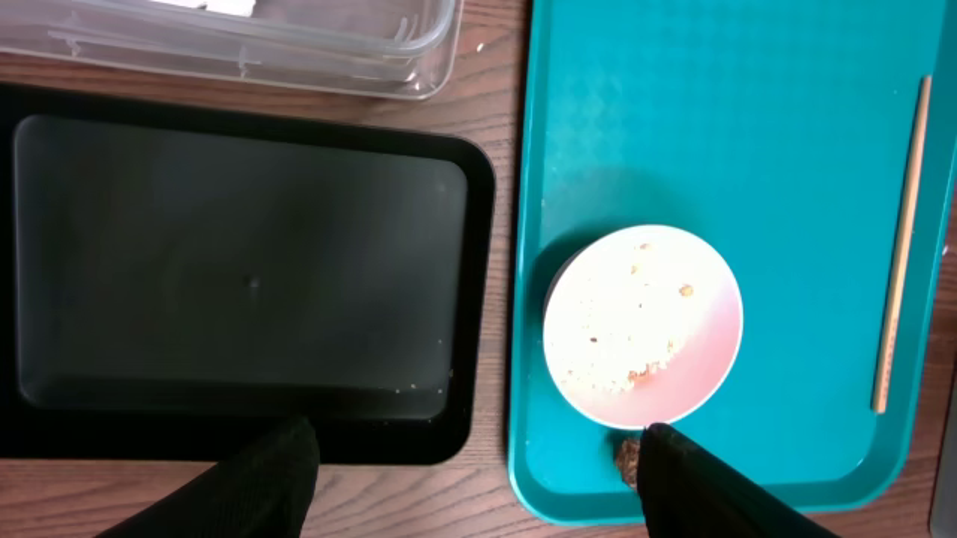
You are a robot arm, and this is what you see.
**Question:** Tell the distance of the fingers tips to the black tray at (250, 259). A rough figure will do. Don't use digits.
**Answer:** Twenty-three centimetres.

**Question:** Tell the distance of the fingers tips to the small brown food scrap at (625, 455). A rough figure will do. Don't use digits.
**Answer:** Twenty-six centimetres.

**Question:** Tell the distance of the fingers tips to the teal tray at (719, 109). A rough figure will do. Don't use digits.
**Answer:** Thirty centimetres.

